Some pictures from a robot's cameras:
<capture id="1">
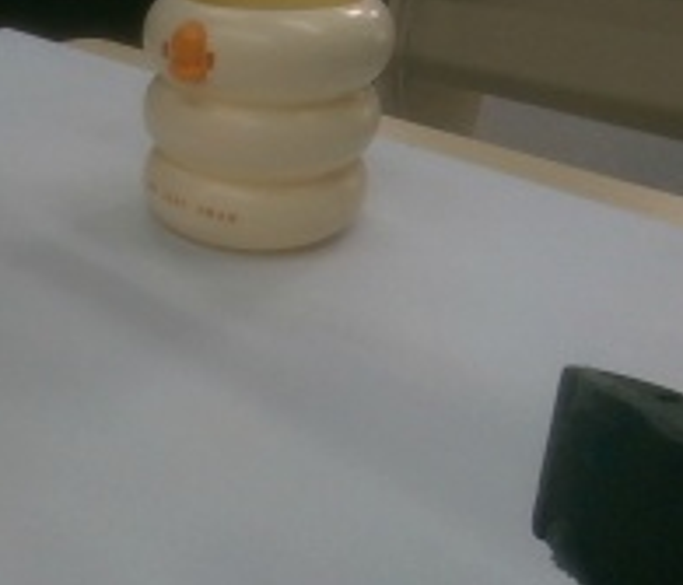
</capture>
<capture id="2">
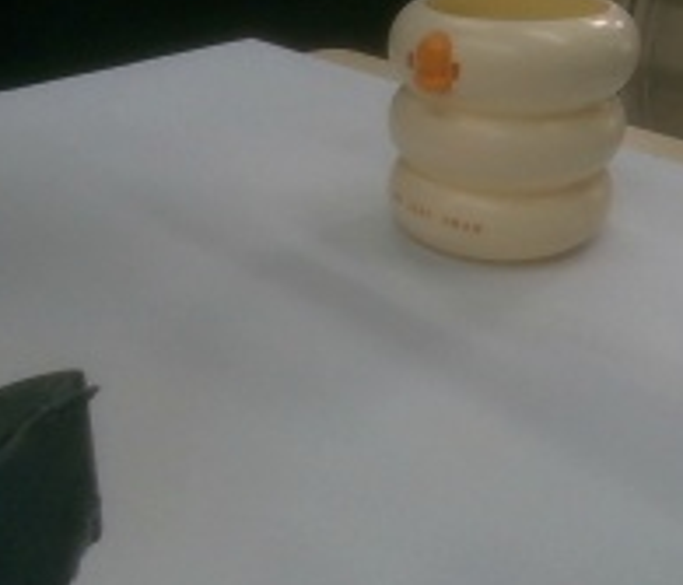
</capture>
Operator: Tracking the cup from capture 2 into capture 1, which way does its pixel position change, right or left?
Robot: left
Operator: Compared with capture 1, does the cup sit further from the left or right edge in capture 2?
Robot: left
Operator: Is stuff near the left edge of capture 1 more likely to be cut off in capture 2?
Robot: no
